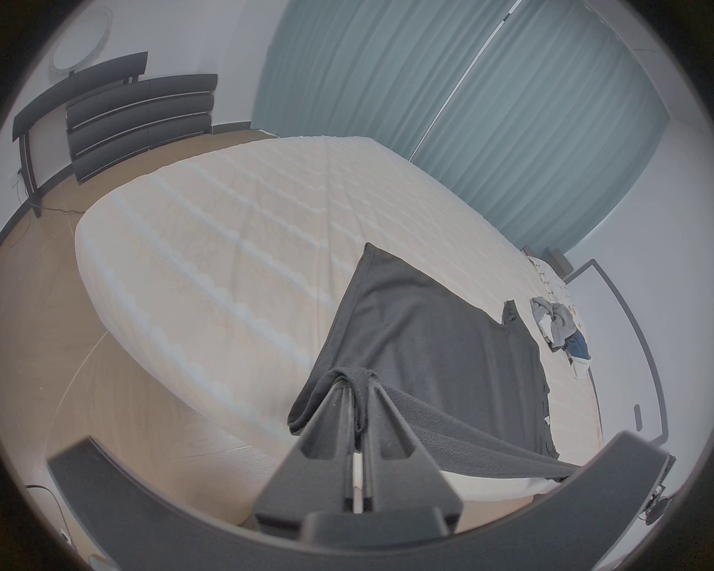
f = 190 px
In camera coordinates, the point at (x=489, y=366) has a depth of 29.8 cm.
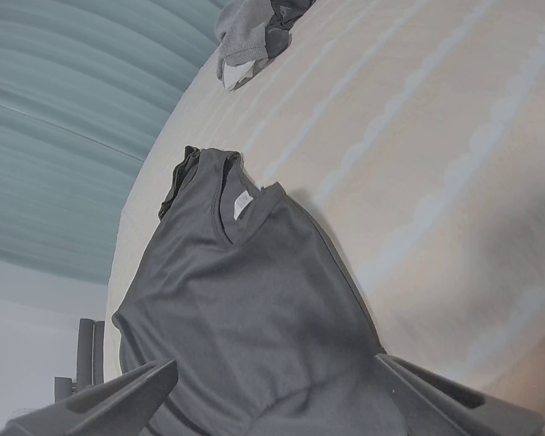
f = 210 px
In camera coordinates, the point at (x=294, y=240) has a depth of 17.1 cm.
